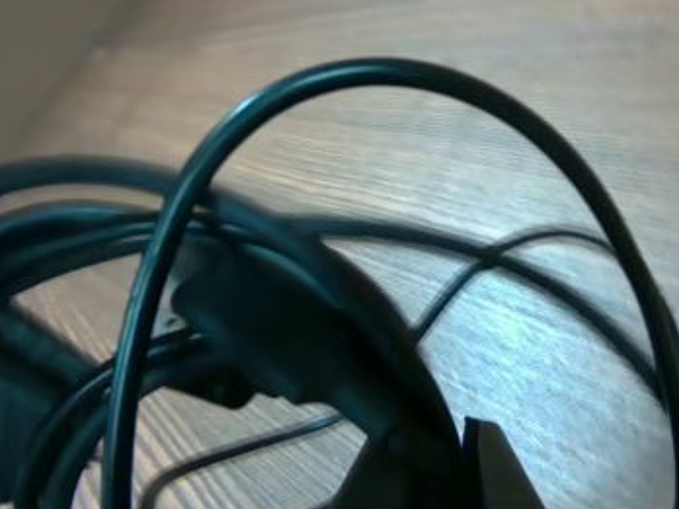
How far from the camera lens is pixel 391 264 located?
0.271m

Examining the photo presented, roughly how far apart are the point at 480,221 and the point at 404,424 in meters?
0.168

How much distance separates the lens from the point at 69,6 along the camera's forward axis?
0.786 meters

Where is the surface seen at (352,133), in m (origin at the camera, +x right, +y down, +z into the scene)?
(0.008, -0.066, 0.342)

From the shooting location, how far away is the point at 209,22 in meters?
0.587

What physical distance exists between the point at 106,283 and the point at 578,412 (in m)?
0.337

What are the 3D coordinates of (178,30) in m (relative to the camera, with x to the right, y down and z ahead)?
(-0.153, -0.218, 0.633)

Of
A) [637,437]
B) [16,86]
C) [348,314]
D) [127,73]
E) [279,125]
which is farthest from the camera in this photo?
[16,86]

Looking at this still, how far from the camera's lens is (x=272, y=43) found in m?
0.475

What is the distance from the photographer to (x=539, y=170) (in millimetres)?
242

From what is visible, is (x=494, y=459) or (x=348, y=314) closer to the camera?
(x=494, y=459)

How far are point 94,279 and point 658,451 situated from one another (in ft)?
1.254

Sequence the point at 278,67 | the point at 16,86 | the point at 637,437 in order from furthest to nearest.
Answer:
the point at 16,86 > the point at 278,67 > the point at 637,437

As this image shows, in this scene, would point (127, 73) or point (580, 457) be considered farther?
point (127, 73)

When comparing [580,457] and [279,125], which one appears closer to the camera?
[580,457]

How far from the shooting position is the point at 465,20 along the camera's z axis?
32.8cm

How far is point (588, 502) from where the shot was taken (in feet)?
0.560

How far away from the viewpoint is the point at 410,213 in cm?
27.9

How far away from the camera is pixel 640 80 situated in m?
0.230

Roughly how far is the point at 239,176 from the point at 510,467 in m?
0.341

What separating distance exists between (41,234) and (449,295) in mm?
163

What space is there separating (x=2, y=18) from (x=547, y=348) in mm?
765

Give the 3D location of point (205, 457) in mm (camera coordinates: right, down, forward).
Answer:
(-55, 86, 287)
